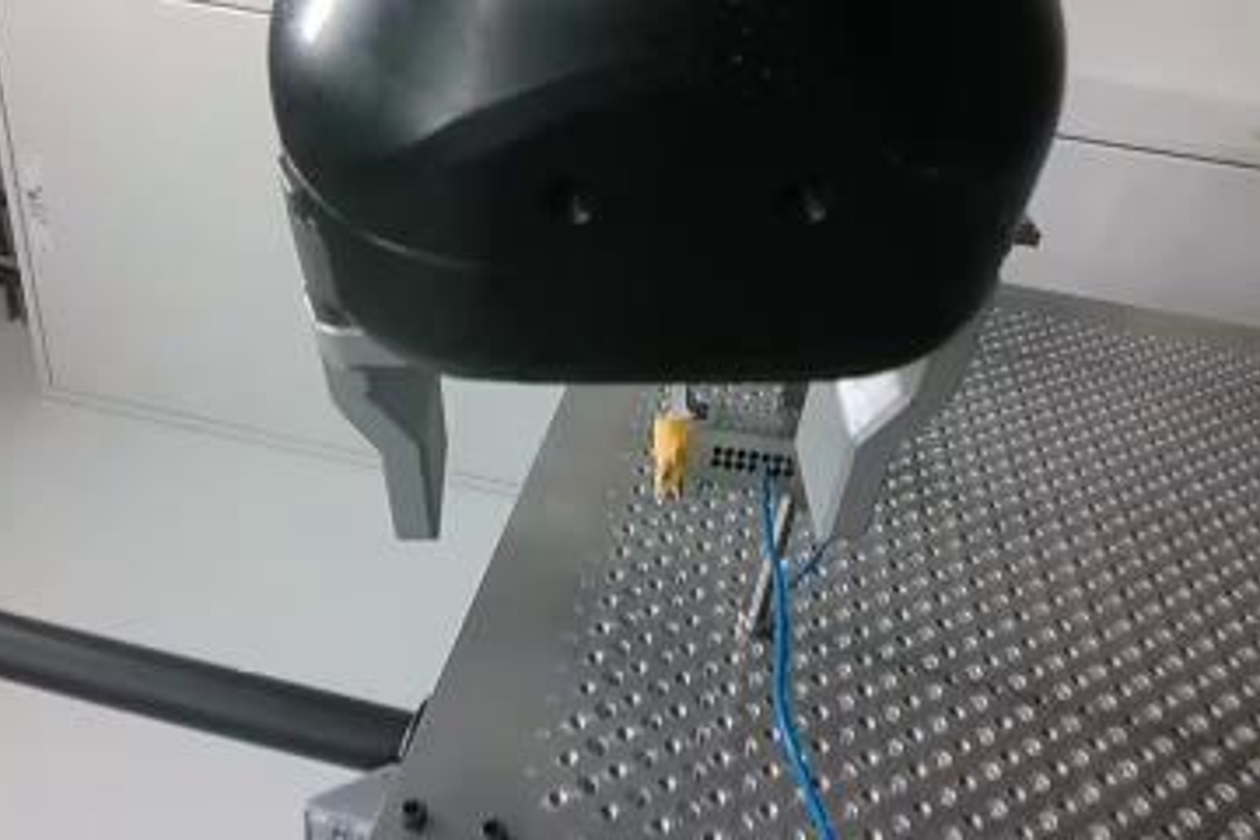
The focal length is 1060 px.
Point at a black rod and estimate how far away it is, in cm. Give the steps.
Pixel: (89, 666)
Edges: (85, 698), (101, 637)
Size in pixels = √((101 − 85)² + (698 − 637)²) = 63 px
True size ≈ 2.7 cm
Depth = focal length × true size ÷ size in pixels = 1060 × 2.7 ÷ 63 = 45.4 cm
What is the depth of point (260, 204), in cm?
153.7
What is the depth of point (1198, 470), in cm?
67.9
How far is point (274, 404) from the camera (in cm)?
172.5
